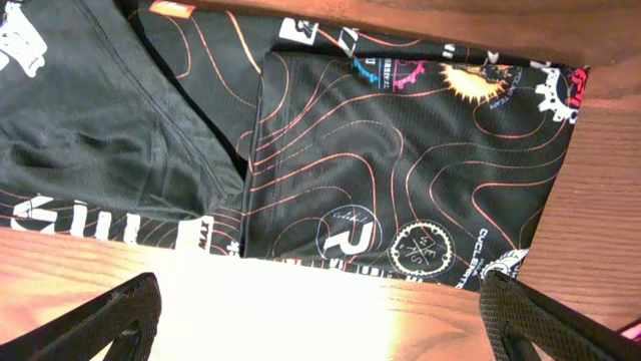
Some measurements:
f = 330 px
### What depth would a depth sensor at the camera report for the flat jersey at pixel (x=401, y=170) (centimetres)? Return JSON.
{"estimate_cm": 20.2}

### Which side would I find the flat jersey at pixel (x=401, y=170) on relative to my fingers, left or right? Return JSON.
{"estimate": "right"}

